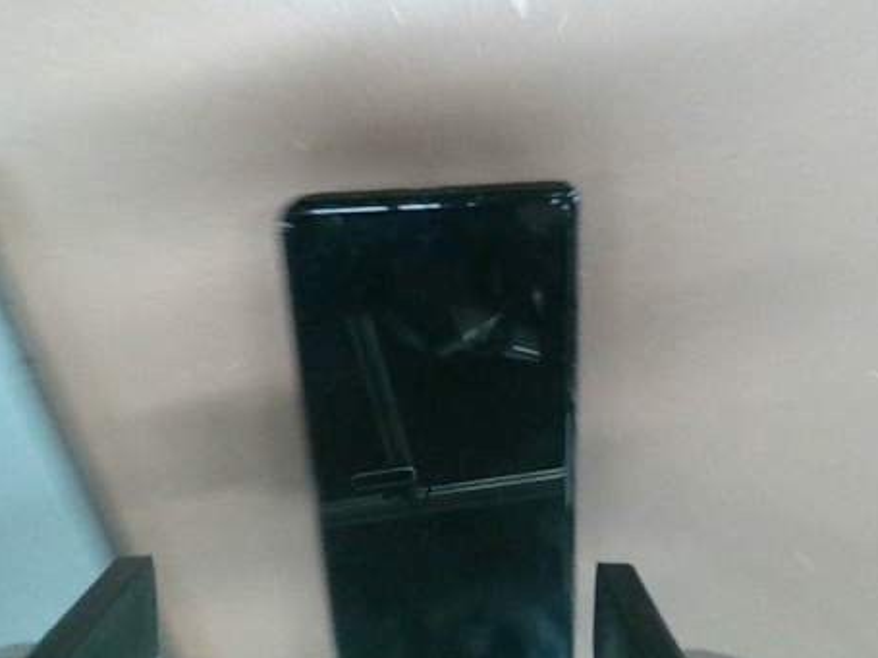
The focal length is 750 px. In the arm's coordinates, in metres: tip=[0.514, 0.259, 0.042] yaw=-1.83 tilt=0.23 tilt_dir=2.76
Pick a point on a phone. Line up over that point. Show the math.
Phone: at (431, 429)
Going straight down, the gripper lands at: (393, 500)
Gap right in the image ≈ 0.010 m
Gap up in the image ≈ 0.021 m
Image right, in the arm's axes = (cos(yaw), sin(yaw)) = (cos(-1.83), sin(-1.83)) = (-0.256, -0.967)
Image up, in the arm's axes = (-sin(yaw), cos(yaw)) = (0.967, -0.256)
Move = gap right × image right + gap up × image up = 0.010 × (-0.256, -0.967) + 0.021 × (0.967, -0.256) = (0.018, -0.015) m
Goal = tip + move = (0.514, 0.259) + (0.018, -0.015) = (0.532, 0.244) m
Distance to move = √(0.018² + (-0.015)²) = 0.023 m
Lined up before the move (within 0.02 m)? 0.023 ≥ 0.02, so no
